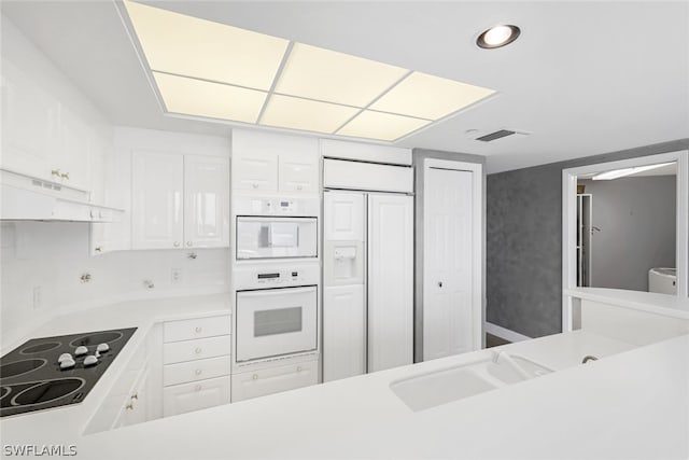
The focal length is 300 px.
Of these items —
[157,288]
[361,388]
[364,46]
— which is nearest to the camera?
[361,388]

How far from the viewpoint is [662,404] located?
639 millimetres

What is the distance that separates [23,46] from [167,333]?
175cm

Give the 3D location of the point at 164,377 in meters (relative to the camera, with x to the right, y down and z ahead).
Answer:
(-1.29, 1.05, 2.12)

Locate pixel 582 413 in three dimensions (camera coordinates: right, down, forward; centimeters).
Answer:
(49, 37, 61)

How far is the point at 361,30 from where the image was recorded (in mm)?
1163

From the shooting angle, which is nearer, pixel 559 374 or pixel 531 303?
pixel 559 374

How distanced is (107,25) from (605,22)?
1874 millimetres

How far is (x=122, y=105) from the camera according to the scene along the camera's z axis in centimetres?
190

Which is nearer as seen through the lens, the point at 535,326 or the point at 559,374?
the point at 559,374

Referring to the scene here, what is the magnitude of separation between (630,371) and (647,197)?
5.76m

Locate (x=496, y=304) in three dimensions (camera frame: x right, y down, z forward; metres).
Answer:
(2.25, 1.10, 4.38)

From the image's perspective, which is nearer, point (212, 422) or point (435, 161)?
point (212, 422)

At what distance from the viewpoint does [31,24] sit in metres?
1.12

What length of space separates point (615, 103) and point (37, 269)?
12.3 ft

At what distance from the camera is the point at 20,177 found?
3.31ft

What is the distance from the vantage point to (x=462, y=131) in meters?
2.41

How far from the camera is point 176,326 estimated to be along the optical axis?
216 cm

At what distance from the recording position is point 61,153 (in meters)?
1.41

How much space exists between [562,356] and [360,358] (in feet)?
5.39

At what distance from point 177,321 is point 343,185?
1677mm

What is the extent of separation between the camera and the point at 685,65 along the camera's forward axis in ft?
4.55

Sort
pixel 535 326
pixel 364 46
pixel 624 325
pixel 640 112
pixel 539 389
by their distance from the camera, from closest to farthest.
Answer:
pixel 539 389 → pixel 364 46 → pixel 624 325 → pixel 640 112 → pixel 535 326
